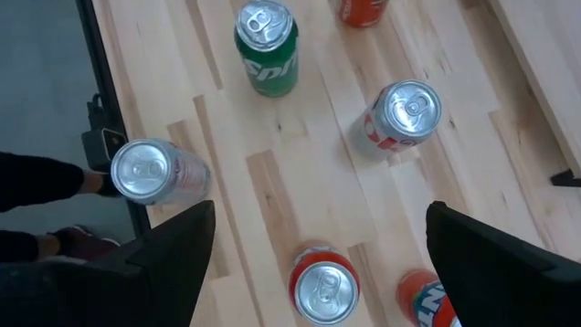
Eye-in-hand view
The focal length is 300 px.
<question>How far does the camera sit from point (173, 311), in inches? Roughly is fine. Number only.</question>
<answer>3</answer>
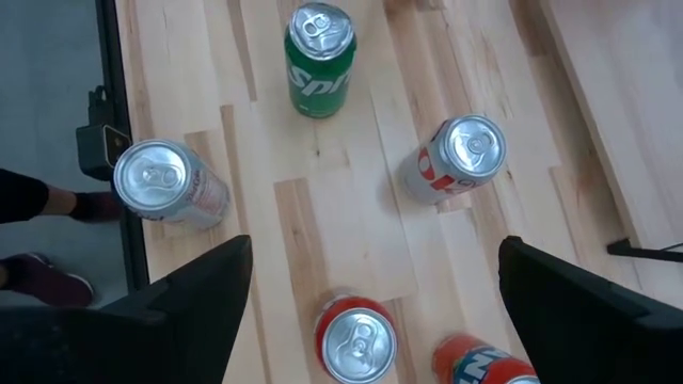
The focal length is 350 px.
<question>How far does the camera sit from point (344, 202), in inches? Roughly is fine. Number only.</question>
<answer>15</answer>
